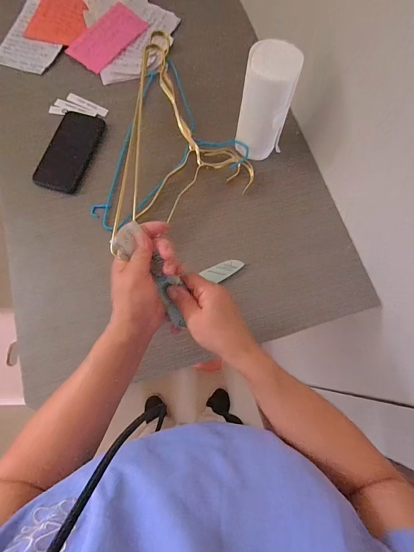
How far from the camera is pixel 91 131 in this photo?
52.9 centimetres

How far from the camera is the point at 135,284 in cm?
31.1

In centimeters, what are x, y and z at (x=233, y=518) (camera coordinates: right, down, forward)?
(1.9, 17.1, 20.8)

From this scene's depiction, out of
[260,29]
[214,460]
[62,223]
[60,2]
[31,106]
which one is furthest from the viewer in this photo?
[260,29]

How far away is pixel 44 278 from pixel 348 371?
0.621 metres

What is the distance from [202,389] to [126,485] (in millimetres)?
1073

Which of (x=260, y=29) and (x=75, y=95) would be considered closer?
(x=75, y=95)

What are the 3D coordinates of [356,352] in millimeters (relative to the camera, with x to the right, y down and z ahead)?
(304, 155, 598)

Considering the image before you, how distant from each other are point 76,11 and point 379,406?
3.188 feet

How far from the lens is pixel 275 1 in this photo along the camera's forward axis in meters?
0.625

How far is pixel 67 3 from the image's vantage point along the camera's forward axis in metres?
0.591

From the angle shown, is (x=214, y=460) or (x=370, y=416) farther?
(x=370, y=416)

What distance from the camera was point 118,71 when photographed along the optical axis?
57.1cm

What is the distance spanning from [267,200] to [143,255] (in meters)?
0.280

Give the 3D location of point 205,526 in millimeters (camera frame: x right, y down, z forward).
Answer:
(-1, 167, 196)

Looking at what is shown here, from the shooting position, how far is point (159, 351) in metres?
1.273

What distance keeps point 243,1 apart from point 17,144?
56.9 centimetres

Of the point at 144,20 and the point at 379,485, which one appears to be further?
the point at 144,20

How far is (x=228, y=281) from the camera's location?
46.3 cm

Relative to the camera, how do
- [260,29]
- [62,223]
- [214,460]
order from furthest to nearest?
[260,29] > [62,223] > [214,460]

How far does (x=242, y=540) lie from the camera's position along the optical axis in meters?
0.192

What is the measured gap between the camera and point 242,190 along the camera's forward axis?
0.506 m

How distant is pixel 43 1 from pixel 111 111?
0.979ft
